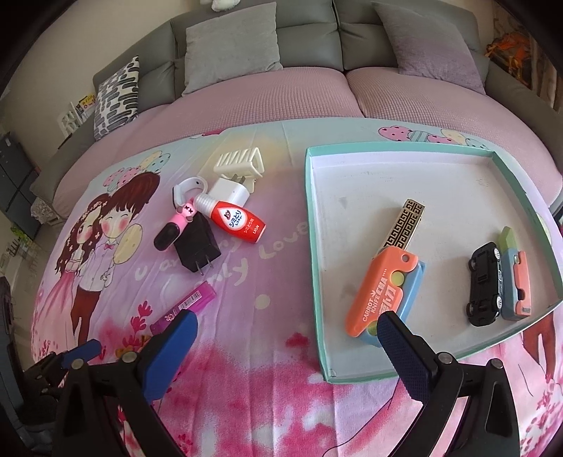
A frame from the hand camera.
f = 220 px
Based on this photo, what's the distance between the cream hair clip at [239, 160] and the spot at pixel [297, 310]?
about 16.5 centimetres

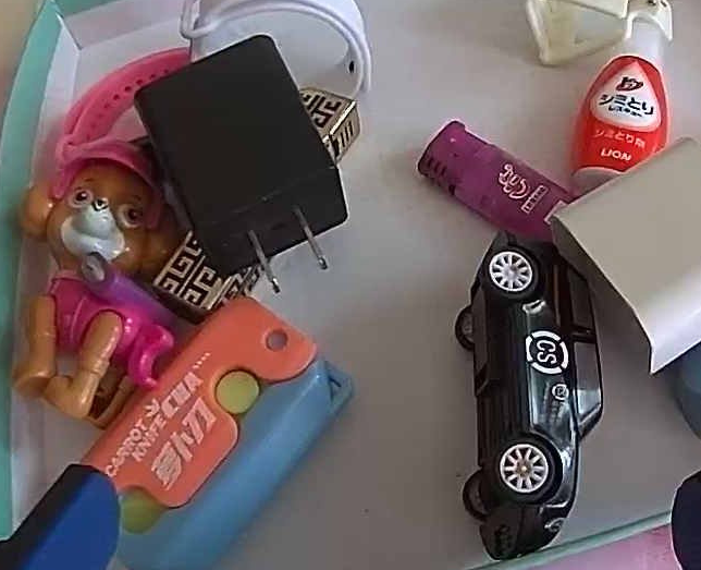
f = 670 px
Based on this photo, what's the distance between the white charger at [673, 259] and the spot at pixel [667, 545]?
about 6.9 centimetres

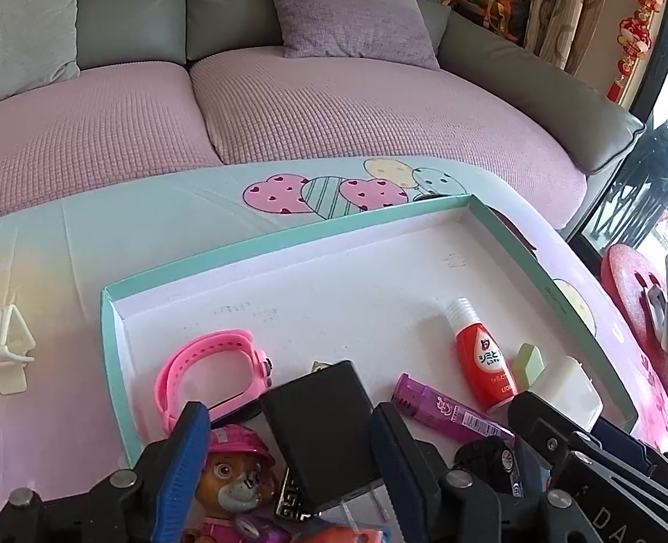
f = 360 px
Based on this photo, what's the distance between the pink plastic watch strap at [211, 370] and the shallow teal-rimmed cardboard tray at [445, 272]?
about 17.8 centimetres

